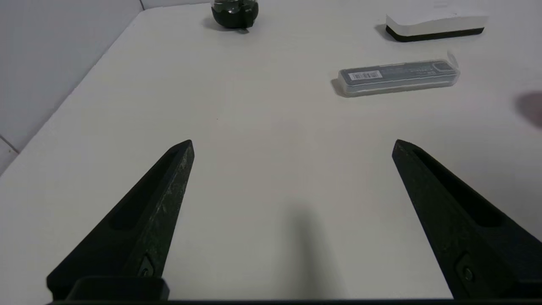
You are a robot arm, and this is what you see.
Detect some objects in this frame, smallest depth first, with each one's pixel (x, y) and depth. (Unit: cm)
1. clear plastic case: [407, 76]; 28.7 cm
2. white whiteboard eraser: [418, 21]; 35.3 cm

